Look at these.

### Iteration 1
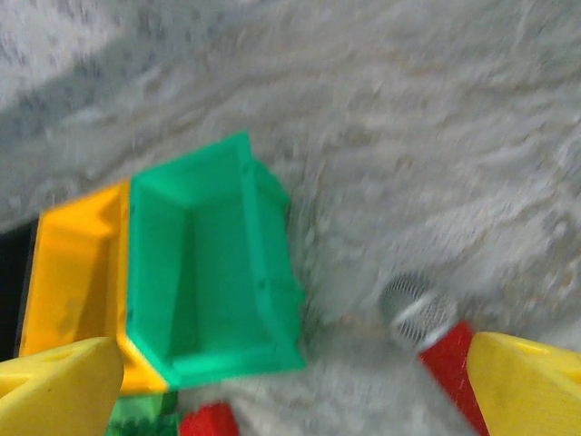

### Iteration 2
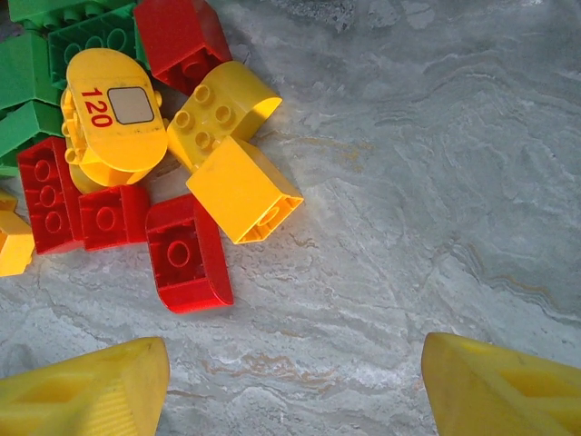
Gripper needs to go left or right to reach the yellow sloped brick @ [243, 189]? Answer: left
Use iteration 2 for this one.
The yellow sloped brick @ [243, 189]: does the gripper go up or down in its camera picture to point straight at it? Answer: up
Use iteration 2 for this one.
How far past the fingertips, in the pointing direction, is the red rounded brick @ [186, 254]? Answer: 84 mm
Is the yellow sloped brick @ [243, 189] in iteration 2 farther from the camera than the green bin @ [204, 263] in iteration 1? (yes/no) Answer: no
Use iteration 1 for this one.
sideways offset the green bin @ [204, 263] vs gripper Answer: left: 86 mm
